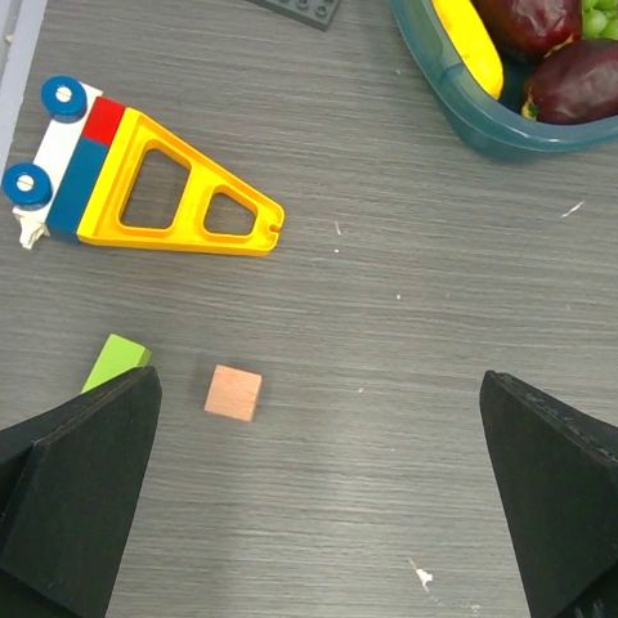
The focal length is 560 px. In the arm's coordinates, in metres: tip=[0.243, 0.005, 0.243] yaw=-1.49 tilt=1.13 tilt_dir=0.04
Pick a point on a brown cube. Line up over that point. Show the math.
Brown cube: at (234, 385)
Where the gripper would land: (290, 425)
Offset right in the image ≈ -0.036 m
Offset up in the image ≈ 0.022 m
Image right, in the arm's axes = (cos(yaw), sin(yaw)) = (cos(-1.49), sin(-1.49)) = (0.081, -0.997)
Image up, in the arm's axes = (-sin(yaw), cos(yaw)) = (0.997, 0.081)
Move = offset right × image right + offset up × image up = -0.036 × (0.081, -0.997) + 0.022 × (0.997, 0.081) = (0.019, 0.038) m
New position = tip + move = (0.243, 0.005) + (0.019, 0.038) = (0.262, 0.043) m
Length of the move = √(0.019² + 0.038²) = 0.042 m
Lined up already (within 0.02 m)? 0.042 ≥ 0.02, so no
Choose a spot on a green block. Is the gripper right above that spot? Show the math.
Green block: at (125, 354)
Where the gripper would land: (290, 425)
Offset right in the image ≈ -0.106 m
Offset up in the image ≈ 0.042 m
Image right, in the arm's axes = (cos(yaw), sin(yaw)) = (cos(-1.49), sin(-1.49)) = (0.081, -0.997)
Image up, in the arm's axes = (-sin(yaw), cos(yaw)) = (0.997, 0.081)
Move = offset right × image right + offset up × image up = -0.106 × (0.081, -0.997) + 0.042 × (0.997, 0.081) = (0.033, 0.109) m
New position = tip + move = (0.243, 0.005) + (0.033, 0.109) = (0.276, 0.114) m
Length of the move = √(0.033² + 0.109²) = 0.114 m
Lined up (within 0.02 m)? 0.114 ≥ 0.02, so no
